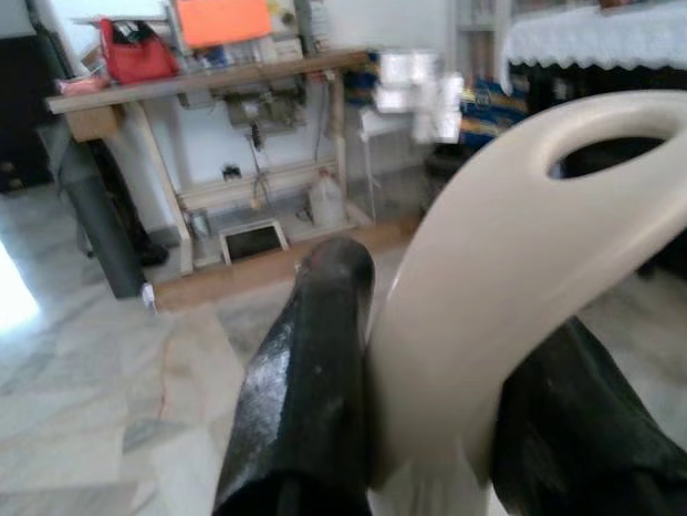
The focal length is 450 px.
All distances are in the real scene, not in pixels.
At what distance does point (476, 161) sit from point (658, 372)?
114.2 centimetres

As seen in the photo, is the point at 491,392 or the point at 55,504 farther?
the point at 55,504

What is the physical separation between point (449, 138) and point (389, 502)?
1330mm

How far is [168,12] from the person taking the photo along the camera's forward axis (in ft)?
4.24

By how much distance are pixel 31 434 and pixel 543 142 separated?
4.285ft

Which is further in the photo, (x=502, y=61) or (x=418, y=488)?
(x=502, y=61)

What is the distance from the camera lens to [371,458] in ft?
0.20

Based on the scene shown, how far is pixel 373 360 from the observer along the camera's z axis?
2.59 inches

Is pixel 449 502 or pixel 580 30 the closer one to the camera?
pixel 449 502

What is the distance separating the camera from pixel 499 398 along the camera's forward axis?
6.1cm

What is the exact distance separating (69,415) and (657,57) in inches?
59.29

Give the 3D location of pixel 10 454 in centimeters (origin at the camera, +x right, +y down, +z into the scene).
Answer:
(-73.9, 43.6, 100.3)

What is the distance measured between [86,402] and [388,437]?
1274mm

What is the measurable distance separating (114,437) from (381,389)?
1.14m

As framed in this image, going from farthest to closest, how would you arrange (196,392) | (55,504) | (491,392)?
(196,392)
(55,504)
(491,392)

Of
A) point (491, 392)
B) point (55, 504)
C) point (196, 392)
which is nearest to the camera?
point (491, 392)

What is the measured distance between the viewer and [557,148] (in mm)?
63

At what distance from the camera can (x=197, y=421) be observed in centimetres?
101.5

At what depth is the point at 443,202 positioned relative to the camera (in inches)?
2.56

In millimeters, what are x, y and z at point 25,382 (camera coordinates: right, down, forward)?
(-855, 335, 1210)

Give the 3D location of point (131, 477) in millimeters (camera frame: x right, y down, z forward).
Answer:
(-433, 449, 915)

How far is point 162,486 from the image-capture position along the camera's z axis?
0.89 metres

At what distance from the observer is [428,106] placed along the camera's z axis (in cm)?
135.1
